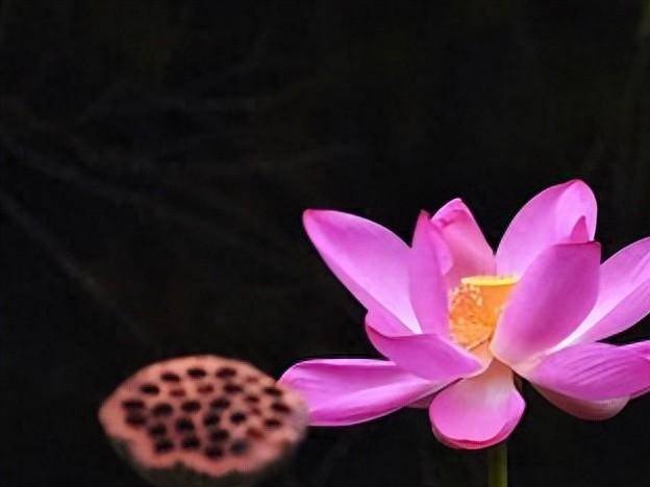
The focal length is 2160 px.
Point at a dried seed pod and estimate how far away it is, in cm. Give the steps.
Pixel: (204, 425)
Edge pixels: (98, 416), (306, 427)
Apparent size = √((306 - 98)² + (427 - 416)²) = 208 px
Real size ≈ 8.1 cm
Depth = focal length · real size / apparent size = 2160 · 8.1 / 208 = 84.1 cm
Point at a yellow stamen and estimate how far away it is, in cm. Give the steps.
Pixel: (478, 307)
Edge pixels: (456, 342), (497, 276)
Apparent size = √((497 - 456)² + (342 - 276)²) = 78 px
Real size ≈ 4.3 cm
Depth = focal length · real size / apparent size = 2160 · 4.3 / 78 = 119.1 cm
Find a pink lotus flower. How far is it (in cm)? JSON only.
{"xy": [495, 315], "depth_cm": 116.0}
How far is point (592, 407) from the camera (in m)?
1.095
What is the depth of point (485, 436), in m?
1.053
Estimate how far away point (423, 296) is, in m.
1.101
